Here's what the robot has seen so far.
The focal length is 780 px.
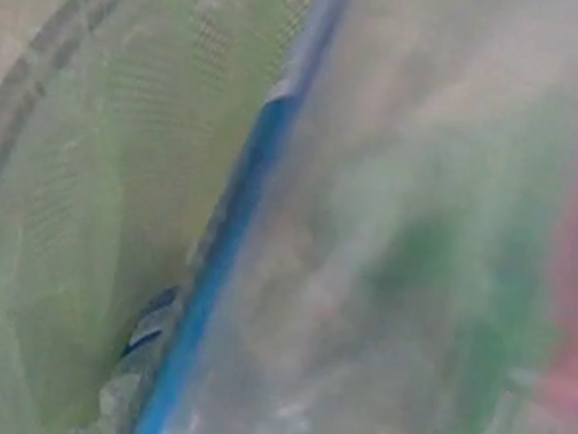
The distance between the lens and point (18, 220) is 141 mm.
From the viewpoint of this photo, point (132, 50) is 158 mm away.
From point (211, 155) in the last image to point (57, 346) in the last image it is 65 mm.
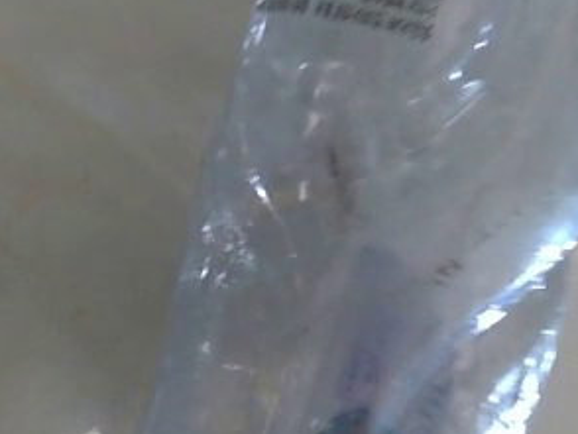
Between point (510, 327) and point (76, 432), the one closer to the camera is point (510, 327).
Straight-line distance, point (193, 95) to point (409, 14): 51 mm.
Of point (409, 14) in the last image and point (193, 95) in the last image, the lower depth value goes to point (409, 14) in the last image.
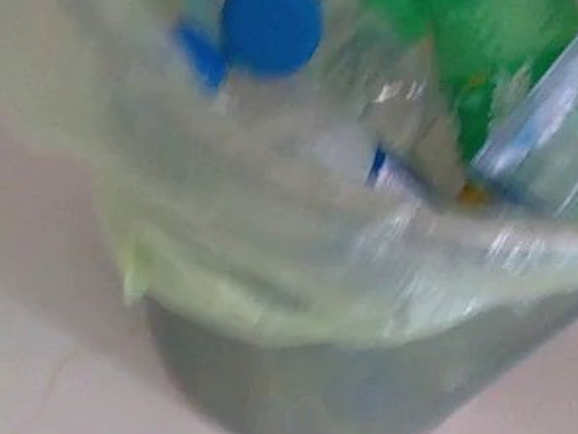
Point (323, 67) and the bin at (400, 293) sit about 128 mm from each other.
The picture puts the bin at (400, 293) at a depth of 187 mm.
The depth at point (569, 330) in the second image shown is 156 mm.
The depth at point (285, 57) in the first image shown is 201 mm.
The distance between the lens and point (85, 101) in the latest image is 197 mm.
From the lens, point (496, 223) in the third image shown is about 188 mm away.
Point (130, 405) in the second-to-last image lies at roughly 139 mm from the camera.
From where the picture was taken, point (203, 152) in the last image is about 183 mm away.
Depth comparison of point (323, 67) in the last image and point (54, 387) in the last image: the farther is point (54, 387) in the last image.
